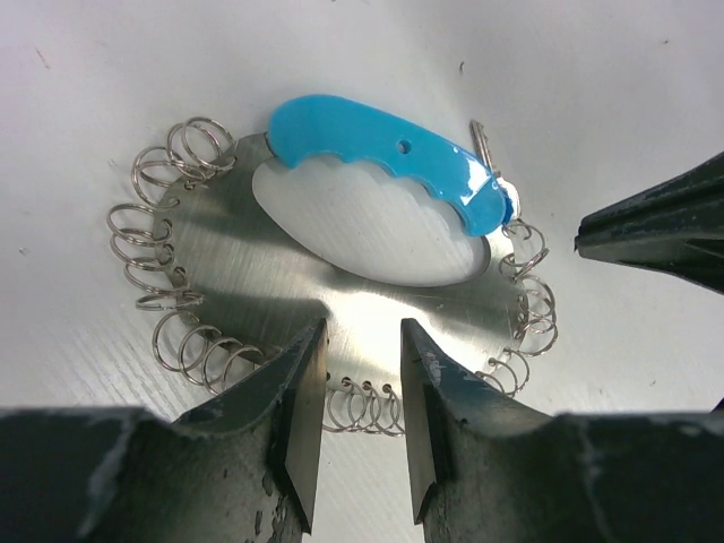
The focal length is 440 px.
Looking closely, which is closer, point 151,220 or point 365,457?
point 151,220

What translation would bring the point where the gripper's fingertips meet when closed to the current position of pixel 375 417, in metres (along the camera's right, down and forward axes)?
(0.005, 0.045, 0.044)

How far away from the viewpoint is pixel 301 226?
0.612 feet

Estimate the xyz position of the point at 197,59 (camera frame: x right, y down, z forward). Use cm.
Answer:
(-6.9, -8.5, 17.6)

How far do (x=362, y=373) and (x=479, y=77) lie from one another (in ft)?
0.51

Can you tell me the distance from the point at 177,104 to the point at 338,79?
6.9 cm

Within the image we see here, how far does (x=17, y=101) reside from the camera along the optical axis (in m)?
0.15

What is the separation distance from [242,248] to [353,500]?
11.7cm

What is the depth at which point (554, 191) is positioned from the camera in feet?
0.76

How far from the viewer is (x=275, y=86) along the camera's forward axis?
0.611 ft

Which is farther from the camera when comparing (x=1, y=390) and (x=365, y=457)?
(x=365, y=457)

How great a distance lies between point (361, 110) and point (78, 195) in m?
0.12

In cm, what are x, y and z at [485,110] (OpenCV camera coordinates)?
(5.9, -8.1, 22.1)

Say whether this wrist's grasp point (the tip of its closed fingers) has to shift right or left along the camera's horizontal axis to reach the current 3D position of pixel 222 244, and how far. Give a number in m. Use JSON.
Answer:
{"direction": "left", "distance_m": 0.056}

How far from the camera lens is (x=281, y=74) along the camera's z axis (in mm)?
187

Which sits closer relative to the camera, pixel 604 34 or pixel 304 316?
pixel 304 316

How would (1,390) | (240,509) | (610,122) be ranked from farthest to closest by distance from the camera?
(610,122) → (1,390) → (240,509)

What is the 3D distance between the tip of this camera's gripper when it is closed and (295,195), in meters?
0.07

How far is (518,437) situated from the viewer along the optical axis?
1.61 inches

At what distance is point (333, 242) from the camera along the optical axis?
0.626 ft

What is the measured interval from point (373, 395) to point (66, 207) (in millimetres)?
141

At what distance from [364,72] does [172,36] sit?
0.08 meters

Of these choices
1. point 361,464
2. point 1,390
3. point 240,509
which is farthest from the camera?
point 361,464

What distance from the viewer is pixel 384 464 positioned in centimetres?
19.3

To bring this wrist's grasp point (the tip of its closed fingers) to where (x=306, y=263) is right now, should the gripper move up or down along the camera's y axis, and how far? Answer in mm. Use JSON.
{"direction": "up", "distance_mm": 22}

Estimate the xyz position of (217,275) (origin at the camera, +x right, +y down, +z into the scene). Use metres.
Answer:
(-0.060, 0.002, 0.174)

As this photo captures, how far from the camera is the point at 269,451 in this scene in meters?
0.06
